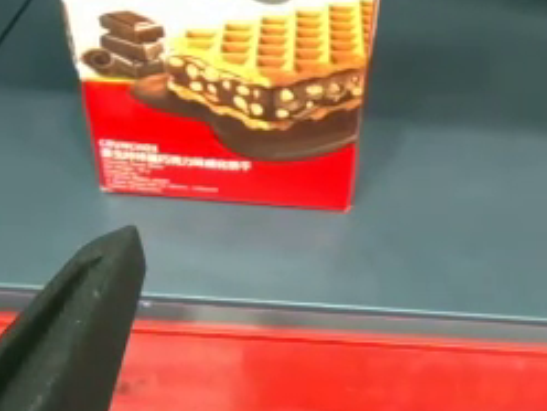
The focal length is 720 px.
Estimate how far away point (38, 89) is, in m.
0.336
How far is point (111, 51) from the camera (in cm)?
25.0
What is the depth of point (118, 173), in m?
0.282
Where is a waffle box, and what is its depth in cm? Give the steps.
Location: (223, 23)
Opposite edges: (71, 44), (371, 44)
Size in the image = 371 − 71 = 300 px
Actual size ≈ 10.3 cm
Distance from the camera = focal length × actual size ÷ size in the image = 720 × 10.3 ÷ 300 = 24.7 cm
